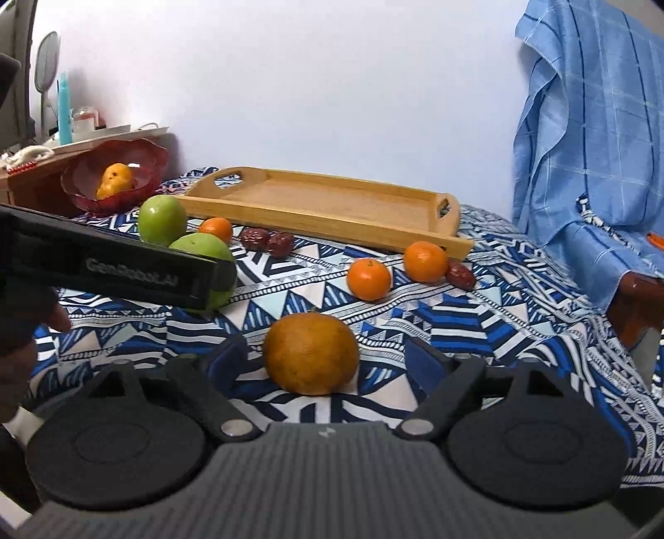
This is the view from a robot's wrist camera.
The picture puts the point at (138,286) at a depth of 10 cm.
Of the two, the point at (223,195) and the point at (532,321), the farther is the point at (223,195).
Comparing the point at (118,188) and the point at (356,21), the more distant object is the point at (356,21).
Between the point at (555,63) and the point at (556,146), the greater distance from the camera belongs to the point at (556,146).
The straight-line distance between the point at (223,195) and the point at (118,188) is 19 cm.
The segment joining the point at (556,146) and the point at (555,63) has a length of 18 cm.
